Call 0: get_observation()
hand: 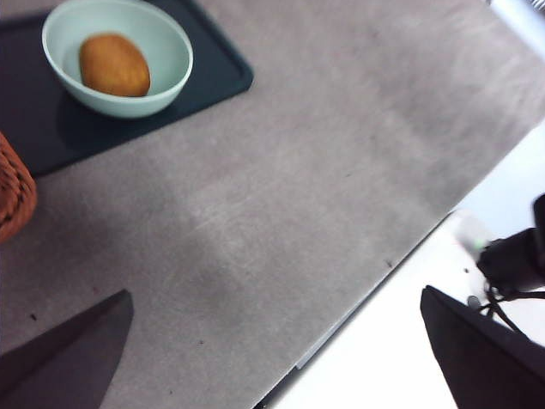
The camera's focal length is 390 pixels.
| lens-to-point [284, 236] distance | 376 mm. |
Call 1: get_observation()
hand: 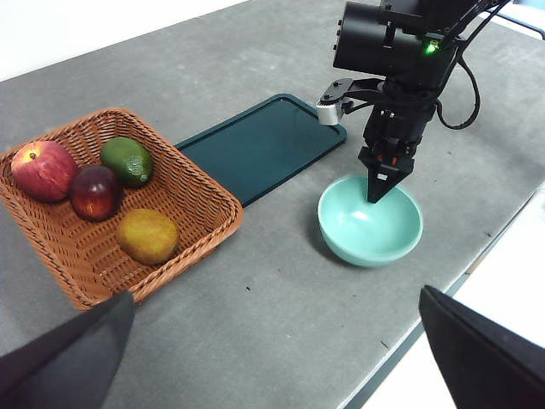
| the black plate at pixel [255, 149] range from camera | 605 mm. |
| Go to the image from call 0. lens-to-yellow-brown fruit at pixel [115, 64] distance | 342 mm. |
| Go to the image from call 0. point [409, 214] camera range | 445 mm. |
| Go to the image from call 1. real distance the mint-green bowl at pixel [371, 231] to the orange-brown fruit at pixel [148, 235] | 270 mm. |
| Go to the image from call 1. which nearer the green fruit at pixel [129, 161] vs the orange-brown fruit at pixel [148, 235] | The orange-brown fruit. |
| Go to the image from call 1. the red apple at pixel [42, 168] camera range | 467 mm. |
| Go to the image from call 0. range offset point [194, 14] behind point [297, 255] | 89 mm. |
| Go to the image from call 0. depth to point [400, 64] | 561 mm. |
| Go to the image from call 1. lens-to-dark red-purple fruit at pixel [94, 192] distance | 461 mm. |
